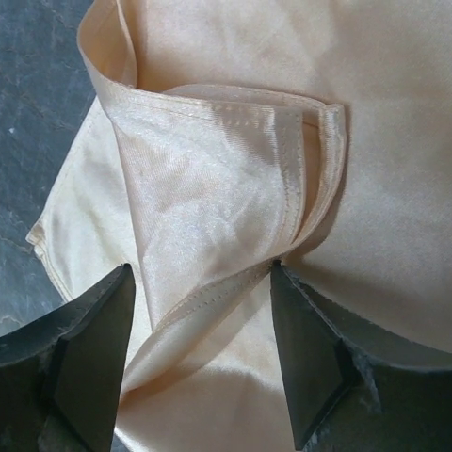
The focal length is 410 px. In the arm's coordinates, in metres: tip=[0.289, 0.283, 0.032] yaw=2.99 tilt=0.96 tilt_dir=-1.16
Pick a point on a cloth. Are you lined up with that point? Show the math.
Cloth: at (362, 138)
Spot straight below the gripper: (230, 264)
Error right in the picture ≈ 0.048 m
Error up in the picture ≈ 0.048 m
Picture right, in the arm's axes = (cos(yaw), sin(yaw)) = (cos(2.99), sin(2.99)) = (-0.989, 0.151)
Picture up, in the arm's axes = (-sin(yaw), cos(yaw)) = (-0.151, -0.989)
Move = error right × picture right + error up × picture up = 0.048 × (-0.989, 0.151) + 0.048 × (-0.151, -0.989) = (-0.055, -0.040) m
New position = tip + move = (0.289, 0.283) + (-0.055, -0.040) = (0.234, 0.243) m
Distance to move = √((-0.055)² + (-0.040)²) = 0.068 m
Lined up (within 0.02 m)? 0.068 ≥ 0.02, so no
